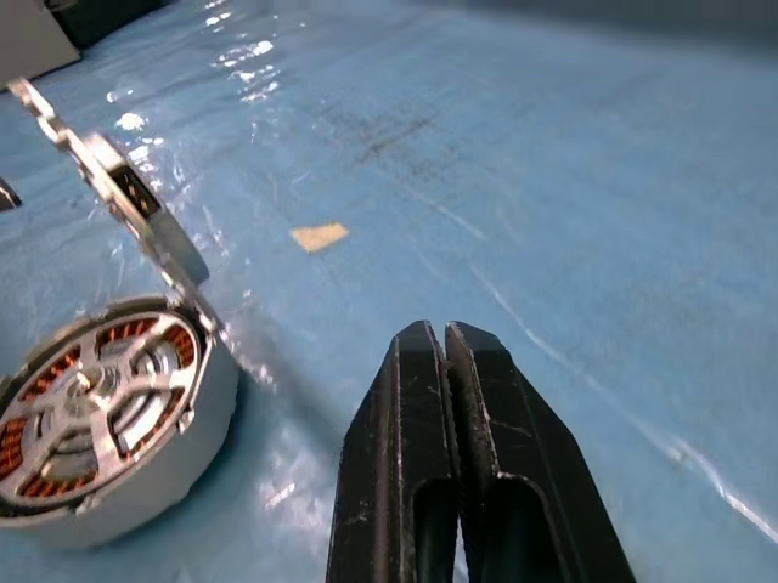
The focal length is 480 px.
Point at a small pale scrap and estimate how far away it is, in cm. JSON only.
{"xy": [319, 237], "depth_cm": 26.3}
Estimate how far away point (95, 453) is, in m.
0.160
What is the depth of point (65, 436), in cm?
16.8
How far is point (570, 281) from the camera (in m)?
0.204
